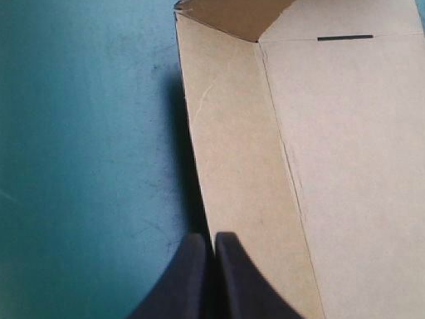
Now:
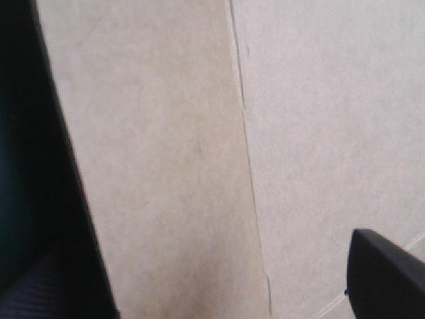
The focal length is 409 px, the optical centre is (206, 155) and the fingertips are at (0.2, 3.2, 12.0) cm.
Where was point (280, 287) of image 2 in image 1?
out of view
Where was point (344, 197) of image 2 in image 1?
[393, 280]
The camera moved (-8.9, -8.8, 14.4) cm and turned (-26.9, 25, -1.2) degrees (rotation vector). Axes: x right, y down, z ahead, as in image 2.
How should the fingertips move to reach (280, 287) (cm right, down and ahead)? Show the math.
In image 1: out of view, so can't triangulate
Estimated depth ≈ 21.3 cm
Right of the camera = (x - centre x) × depth / focal length = (280 - 206) × 21.3 / 409 = 3.9 cm
Down from the camera = (y - centre y) × depth / focal length = (287 - 155) × 21.3 / 409 = 6.9 cm
From the fingertips = (right, down, depth) - fingertips = (3.9, 6.9, 21.3) - (0.2, 3.2, 12.0) = (3.7, 3.7, 9.3) cm
Between the fingers? no
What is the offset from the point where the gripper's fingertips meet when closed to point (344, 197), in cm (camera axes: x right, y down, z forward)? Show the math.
In image 1: (393, 280)
Lens distortion: small
Without the rotation = (393, 280) rotated by (26.9, -25, 1.2) degrees = (197, 80)
Shift in x = 197 - 344 = -147 px
Pixels from centre = 197 - 206 = -9 px
Depth = (focal length × move right - pixels from centre × move ahead) / shift = (409 × (-8.9) - (-9) × 14.4) / (-147) = (-3640.1 - (-129.6)) / (-147) = -3510.5 / (-147) = 23.9 cm
Right of the camera = (x - centre x) × depth / focal length = (344 - 206) × 23.9 / 409 = 8.1 cm
Down from the camera = (y - centre y) × depth / focal length = (197 - 155) × 23.9 / 409 = 2.5 cm
From the fingertips = (right, down, depth) - fingertips = (8.1, 2.5, 23.9) - (0.2, 3.2, 12.0) = (7.9, -0.7, 11.9) cm
Between the fingers? no
